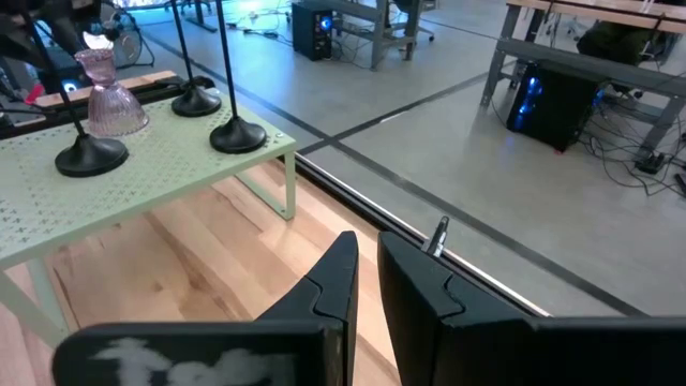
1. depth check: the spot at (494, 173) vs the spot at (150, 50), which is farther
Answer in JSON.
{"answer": "spot at (150, 50)"}
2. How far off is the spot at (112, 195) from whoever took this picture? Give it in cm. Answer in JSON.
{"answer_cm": 34}
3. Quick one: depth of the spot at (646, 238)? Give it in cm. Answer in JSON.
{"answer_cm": 177}
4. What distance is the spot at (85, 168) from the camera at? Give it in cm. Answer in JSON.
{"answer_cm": 35}
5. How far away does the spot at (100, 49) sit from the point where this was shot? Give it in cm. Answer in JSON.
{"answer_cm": 40}
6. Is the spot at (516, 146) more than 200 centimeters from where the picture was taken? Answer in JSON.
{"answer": true}
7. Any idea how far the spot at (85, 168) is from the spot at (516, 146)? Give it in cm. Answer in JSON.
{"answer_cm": 256}
